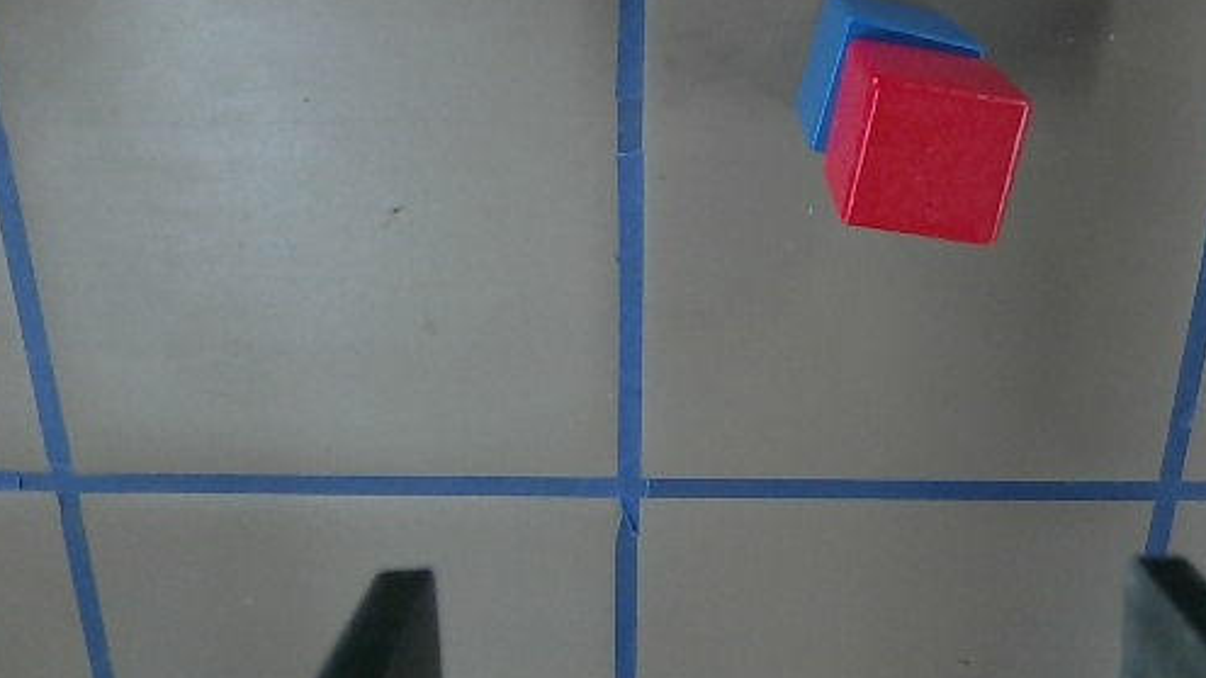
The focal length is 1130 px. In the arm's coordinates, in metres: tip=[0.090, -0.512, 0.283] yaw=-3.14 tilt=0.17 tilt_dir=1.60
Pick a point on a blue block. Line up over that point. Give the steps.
Blue block: pixel (849, 15)
Going straight down, the gripper lands at: (717, 121)
Gap right in the image ≈ 0.044 m
Gap up in the image ≈ 0.046 m
Image right, in the arm's axes = (cos(yaw), sin(yaw)) = (cos(-3.14), sin(-3.14)) = (-1.000, -0.002)
Image up, in the arm's axes = (-sin(yaw), cos(yaw)) = (0.002, -1.000)
Move = gap right * image right + gap up * image up = 0.044 * (-1.000, -0.002) + 0.046 * (0.002, -1.000) = (-0.044, -0.046) m
Target = tip + move = (0.090, -0.512) + (-0.044, -0.046) = (0.046, -0.558) m
Distance to move = sqrt((-0.044)^2 + (-0.046)^2) = 0.064 m
Already lined up (within 0.02 m)? 0.064 >= 0.02, so no
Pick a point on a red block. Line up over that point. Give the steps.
Red block: pixel (932, 125)
Going straight down, the gripper lands at: (717, 121)
Gap right in the image ≈ 0.062 m
Gap up in the image ≈ 0.020 m
Image right, in the arm's axes = (cos(yaw), sin(yaw)) = (cos(-3.14), sin(-3.14)) = (-1.000, -0.002)
Image up, in the arm's axes = (-sin(yaw), cos(yaw)) = (0.002, -1.000)
Move = gap right * image right + gap up * image up = 0.062 * (-1.000, -0.002) + 0.020 * (0.002, -1.000) = (-0.062, -0.020) m
Target = tip + move = (0.090, -0.512) + (-0.062, -0.020) = (0.028, -0.532) m
Distance to move = sqrt((-0.062)^2 + (-0.020)^2) = 0.065 m
Already lined up (within 0.02 m)? 0.065 >= 0.02, so no
